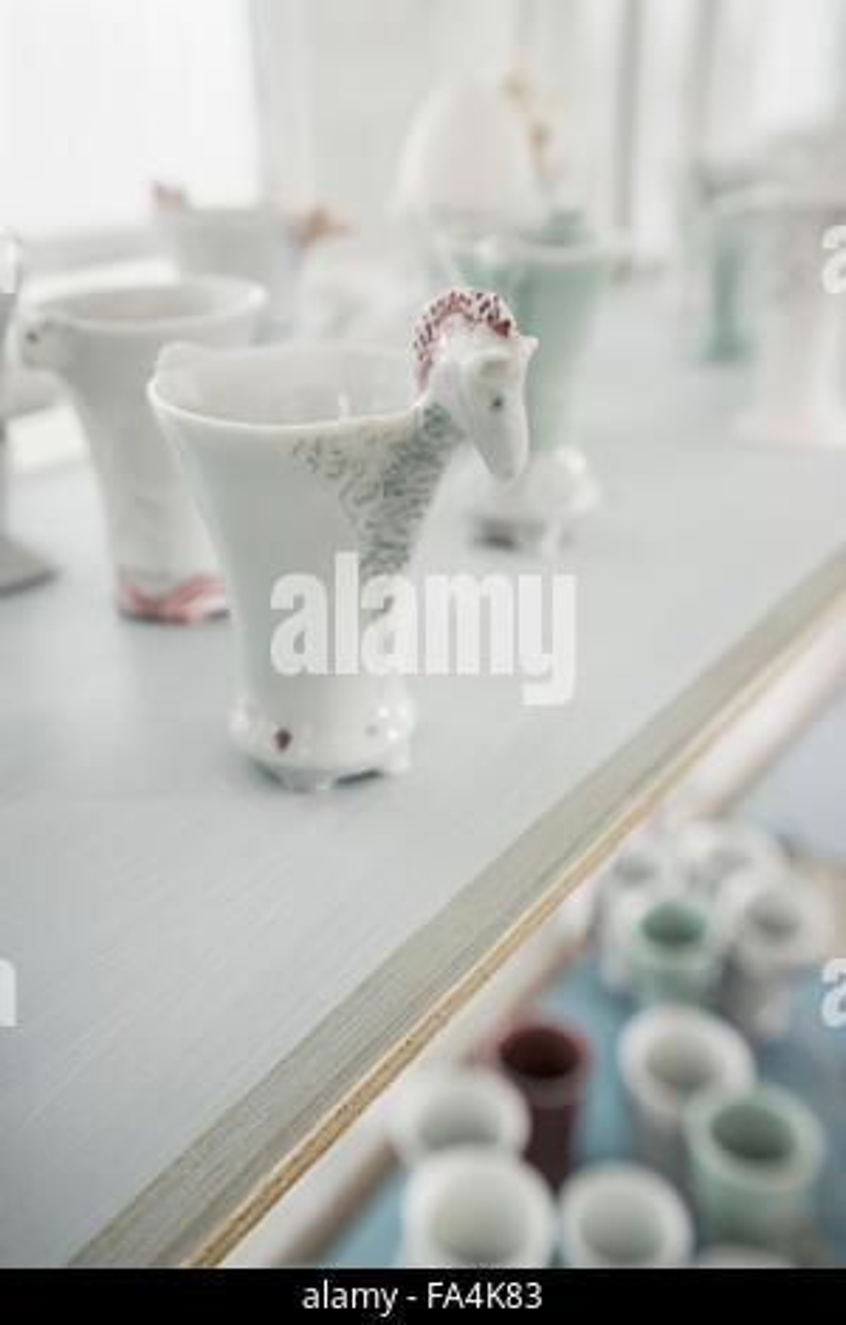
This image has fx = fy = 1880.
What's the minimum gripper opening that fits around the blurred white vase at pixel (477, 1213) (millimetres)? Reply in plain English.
My estimate is 48 millimeters.
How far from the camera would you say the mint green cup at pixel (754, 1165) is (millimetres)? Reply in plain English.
625 millimeters.
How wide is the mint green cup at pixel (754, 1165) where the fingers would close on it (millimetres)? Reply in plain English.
I'd put it at 50 millimeters.
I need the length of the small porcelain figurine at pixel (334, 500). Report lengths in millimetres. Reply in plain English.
I make the small porcelain figurine at pixel (334, 500) about 106 millimeters.
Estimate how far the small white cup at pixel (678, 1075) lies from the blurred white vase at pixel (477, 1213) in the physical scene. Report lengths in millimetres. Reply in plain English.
They're about 107 millimeters apart.
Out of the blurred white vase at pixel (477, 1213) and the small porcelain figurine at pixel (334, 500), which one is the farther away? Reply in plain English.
I think the blurred white vase.
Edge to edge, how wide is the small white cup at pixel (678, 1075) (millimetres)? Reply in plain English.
I'd put it at 47 millimeters.
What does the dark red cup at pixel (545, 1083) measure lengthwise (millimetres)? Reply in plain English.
It's 63 millimeters long.
